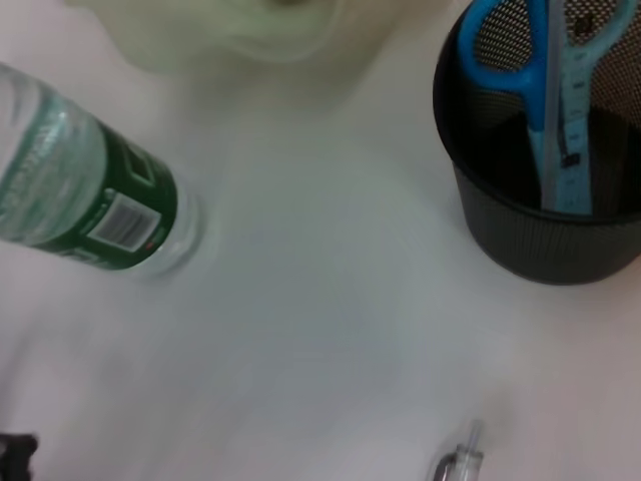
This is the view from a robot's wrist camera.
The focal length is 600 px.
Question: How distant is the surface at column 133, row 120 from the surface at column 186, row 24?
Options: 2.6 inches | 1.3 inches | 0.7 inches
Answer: 2.6 inches

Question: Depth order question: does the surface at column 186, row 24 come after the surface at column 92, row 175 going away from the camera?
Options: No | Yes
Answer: Yes

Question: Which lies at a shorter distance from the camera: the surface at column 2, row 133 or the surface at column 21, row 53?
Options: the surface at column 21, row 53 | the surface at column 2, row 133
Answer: the surface at column 2, row 133

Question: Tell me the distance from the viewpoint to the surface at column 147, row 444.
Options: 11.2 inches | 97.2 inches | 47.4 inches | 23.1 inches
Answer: 11.2 inches

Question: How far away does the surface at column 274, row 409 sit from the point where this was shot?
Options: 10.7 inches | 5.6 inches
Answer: 10.7 inches

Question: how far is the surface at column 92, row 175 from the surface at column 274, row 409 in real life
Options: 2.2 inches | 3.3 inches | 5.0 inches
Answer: 5.0 inches

